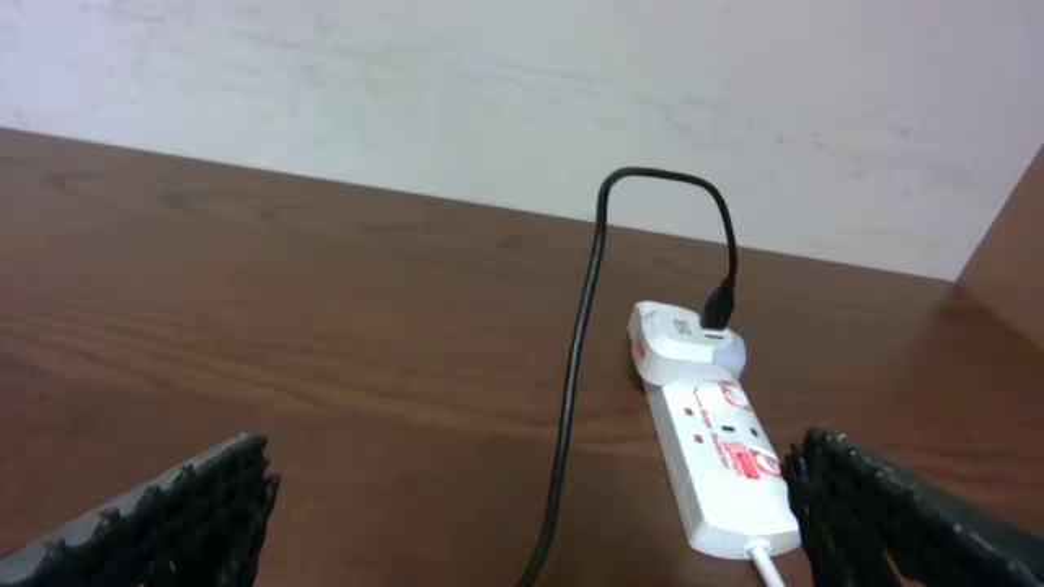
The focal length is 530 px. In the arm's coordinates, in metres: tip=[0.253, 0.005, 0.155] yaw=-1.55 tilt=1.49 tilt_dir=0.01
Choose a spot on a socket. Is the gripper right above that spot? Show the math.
Socket: pixel (718, 449)
Spot straight below the gripper: below the image
Gap right in the image ≈ 0.131 m
Gap up in the image ≈ 0.151 m
Image right, in the arm's axes = (cos(yaw), sin(yaw)) = (cos(-1.55), sin(-1.55)) = (0.021, -1.000)
Image up, in the arm's axes = (-sin(yaw), cos(yaw)) = (1.000, 0.021)
Move = gap right × image right + gap up × image up = 0.131 × (0.021, -1.000) + 0.151 × (1.000, 0.021) = (0.154, -0.128) m
New position = tip + move = (0.253, 0.005) + (0.154, -0.128) = (0.407, -0.123) m
Distance to move = √(0.154² + (-0.128)²) = 0.200 m
Lined up (within 0.02 m)? 0.200 ≥ 0.02, so no
